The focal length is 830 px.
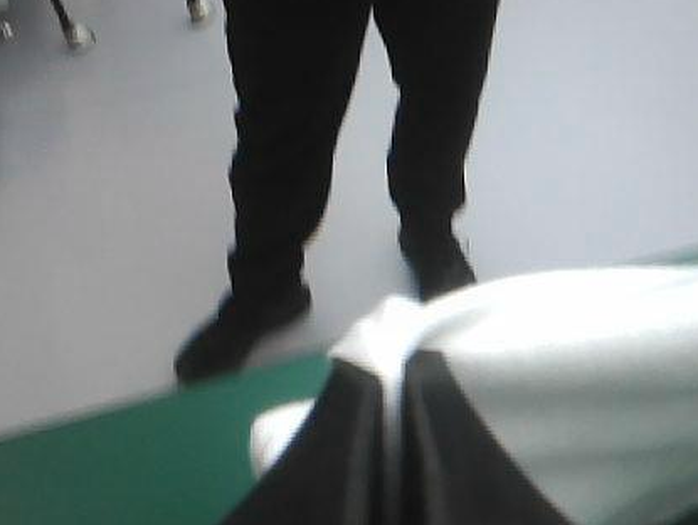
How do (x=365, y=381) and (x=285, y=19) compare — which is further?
(x=285, y=19)

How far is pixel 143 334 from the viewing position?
1418 millimetres

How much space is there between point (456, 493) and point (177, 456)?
0.419m

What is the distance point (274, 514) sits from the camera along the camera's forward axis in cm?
7.9

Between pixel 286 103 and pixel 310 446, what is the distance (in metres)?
0.881

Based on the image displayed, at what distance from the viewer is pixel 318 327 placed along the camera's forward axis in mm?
1378

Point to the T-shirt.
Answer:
[666, 367]

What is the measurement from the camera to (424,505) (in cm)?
8.2

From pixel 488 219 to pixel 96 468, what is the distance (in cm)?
111.3

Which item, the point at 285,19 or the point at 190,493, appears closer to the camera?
the point at 190,493

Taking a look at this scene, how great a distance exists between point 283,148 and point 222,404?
1.829ft

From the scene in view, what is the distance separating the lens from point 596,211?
148.6cm

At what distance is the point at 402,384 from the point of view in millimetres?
106

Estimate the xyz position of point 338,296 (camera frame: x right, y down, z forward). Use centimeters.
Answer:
(-1.7, 5.8, 141.4)

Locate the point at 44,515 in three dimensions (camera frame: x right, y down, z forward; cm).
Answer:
(-16.0, 13.3, 46.5)

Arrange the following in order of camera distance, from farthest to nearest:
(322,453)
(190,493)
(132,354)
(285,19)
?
1. (132,354)
2. (285,19)
3. (190,493)
4. (322,453)

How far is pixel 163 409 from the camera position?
0.501 meters

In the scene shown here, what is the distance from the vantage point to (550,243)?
145.2 cm
